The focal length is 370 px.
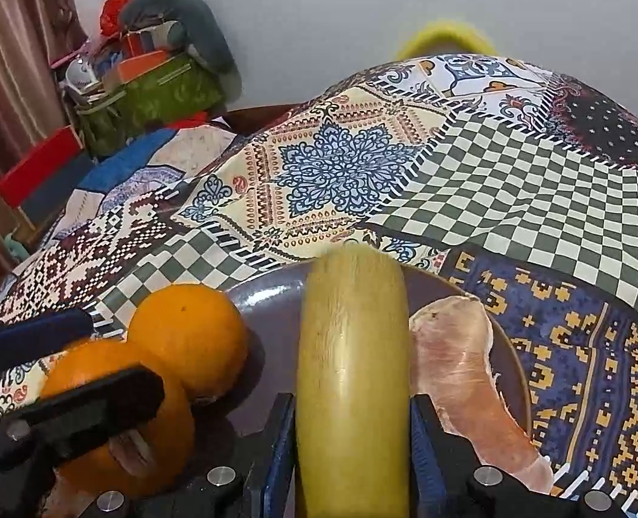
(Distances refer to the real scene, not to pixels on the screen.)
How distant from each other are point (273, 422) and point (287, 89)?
156.0cm

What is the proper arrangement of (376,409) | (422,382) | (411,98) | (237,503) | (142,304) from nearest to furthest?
(237,503) → (376,409) → (422,382) → (142,304) → (411,98)

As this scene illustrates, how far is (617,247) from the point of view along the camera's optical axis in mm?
186

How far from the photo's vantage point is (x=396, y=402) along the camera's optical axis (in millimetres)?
94

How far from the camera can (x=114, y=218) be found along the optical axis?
317mm

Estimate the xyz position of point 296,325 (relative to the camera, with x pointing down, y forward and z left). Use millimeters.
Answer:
(35, 198, 12)

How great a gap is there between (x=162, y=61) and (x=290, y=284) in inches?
58.62

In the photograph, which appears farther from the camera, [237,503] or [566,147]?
[566,147]

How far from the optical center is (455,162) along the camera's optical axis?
303mm

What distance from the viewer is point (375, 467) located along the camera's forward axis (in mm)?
85

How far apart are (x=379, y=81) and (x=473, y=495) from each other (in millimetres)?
402

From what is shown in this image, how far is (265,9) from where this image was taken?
47.58 inches

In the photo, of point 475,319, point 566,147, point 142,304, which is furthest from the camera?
point 566,147

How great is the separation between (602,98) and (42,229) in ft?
4.020

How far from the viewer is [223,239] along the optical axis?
0.273 meters

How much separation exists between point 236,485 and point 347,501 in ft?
0.102

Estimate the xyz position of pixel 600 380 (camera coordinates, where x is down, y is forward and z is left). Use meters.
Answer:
(0.053, 0.134, -0.134)

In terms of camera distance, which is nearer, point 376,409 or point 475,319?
point 376,409

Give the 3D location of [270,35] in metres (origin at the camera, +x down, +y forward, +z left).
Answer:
(-0.898, 1.291, 0.206)

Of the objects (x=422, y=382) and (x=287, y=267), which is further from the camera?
(x=287, y=267)

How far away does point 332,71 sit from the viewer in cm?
131.1

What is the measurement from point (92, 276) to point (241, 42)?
143.7cm

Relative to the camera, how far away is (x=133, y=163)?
2.849ft
